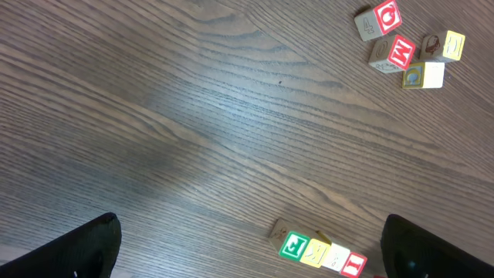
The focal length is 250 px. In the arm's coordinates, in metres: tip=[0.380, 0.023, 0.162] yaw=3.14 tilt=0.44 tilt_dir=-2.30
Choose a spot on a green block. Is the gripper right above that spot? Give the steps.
Green block: at (297, 240)
Where the gripper would land: (197, 151)
Offset right in the image ≈ 0.102 m
Offset up in the image ≈ -0.098 m
Image right, in the arm's axes = (cos(yaw), sin(yaw)) = (cos(3.14), sin(3.14)) = (-1.000, 0.002)
Image up, in the arm's axes = (-sin(yaw), cos(yaw)) = (-0.002, -1.000)
Move = offset right × image right + offset up × image up = 0.102 × (-1.000, 0.002) + (-0.098) × (-0.002, -1.000) = (-0.102, 0.098) m
Goal = tip + move = (0.380, 0.023) + (-0.102, 0.098) = (0.278, 0.121) m
Distance to move = √((-0.102)² + 0.098²) = 0.141 m
Lined up (within 0.02 m)? 0.141 ≥ 0.02, so no
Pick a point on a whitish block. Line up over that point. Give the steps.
Whitish block: at (424, 73)
Where the gripper would land: (197, 151)
Offset right in the image ≈ 0.260 m
Offset up in the image ≈ 0.086 m
Image right, in the arm's axes = (cos(yaw), sin(yaw)) = (cos(3.14), sin(3.14)) = (-1.000, 0.002)
Image up, in the arm's axes = (-sin(yaw), cos(yaw)) = (-0.002, -1.000)
Move = offset right × image right + offset up × image up = 0.260 × (-1.000, 0.002) + 0.086 × (-0.002, -1.000) = (-0.260, -0.085) m
Goal = tip + move = (0.380, 0.023) + (-0.260, -0.085) = (0.120, -0.062) m
Distance to move = √((-0.260)² + (-0.085)²) = 0.274 m
Lined up before moving (within 0.02 m)? 0.274 ≥ 0.02, so no
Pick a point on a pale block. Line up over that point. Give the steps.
Pale block: at (391, 55)
Where the gripper would land: (197, 151)
Offset right in the image ≈ 0.208 m
Offset up in the image ≈ 0.103 m
Image right, in the arm's axes = (cos(yaw), sin(yaw)) = (cos(3.14), sin(3.14)) = (-1.000, 0.002)
Image up, in the arm's axes = (-sin(yaw), cos(yaw)) = (-0.002, -1.000)
Move = offset right × image right + offset up × image up = 0.208 × (-1.000, 0.002) + 0.103 × (-0.002, -1.000) = (-0.208, -0.103) m
Goal = tip + move = (0.380, 0.023) + (-0.208, -0.103) = (0.172, -0.080) m
Distance to move = √((-0.208)² + (-0.103)²) = 0.232 m
Lined up before moving (within 0.02 m)? 0.232 ≥ 0.02, so no
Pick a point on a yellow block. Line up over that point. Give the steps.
Yellow block: at (316, 252)
Where the gripper would land: (197, 151)
Offset right in the image ≈ 0.126 m
Offset up in the image ≈ -0.116 m
Image right, in the arm's axes = (cos(yaw), sin(yaw)) = (cos(3.14), sin(3.14)) = (-1.000, 0.002)
Image up, in the arm's axes = (-sin(yaw), cos(yaw)) = (-0.002, -1.000)
Move = offset right × image right + offset up × image up = 0.126 × (-1.000, 0.002) + (-0.116) × (-0.002, -1.000) = (-0.126, 0.116) m
Goal = tip + move = (0.380, 0.023) + (-0.126, 0.116) = (0.254, 0.139) m
Distance to move = √((-0.126)² + 0.116²) = 0.171 m
Lined up before moving (within 0.02 m)? 0.171 ≥ 0.02, so no
